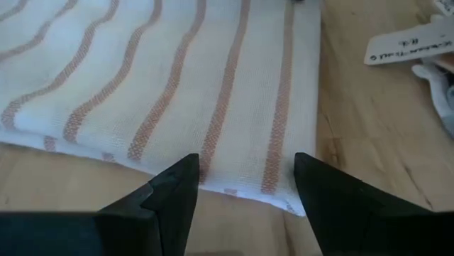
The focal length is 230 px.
Determine the vertical component, in the gripper camera image, of the cloth located at (145, 82)'s offset from the gripper's pointing line. In inches, please. Return JSON. Count down as positive. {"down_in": -1.3}
In the wrist camera image, what side-to-side and up-down translation aligns the tool tip with the white tag located at (424, 41), in inches? Return JSON. Count right and down as positive. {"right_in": 4.8, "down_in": -2.2}
Relative to my fingertips, how far to the side is the cloth located at (145, 82), in inches? Return JSON. Positive means right. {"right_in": -2.3}
How far forward must the end effector still travel before its fingertips draw even with the cloth located at (145, 82), in inches? Return JSON. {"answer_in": 1.6}
What advance is still needed to bring the fingertips level with the white tag located at (424, 41), in inches? Return JSON. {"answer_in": 2.6}
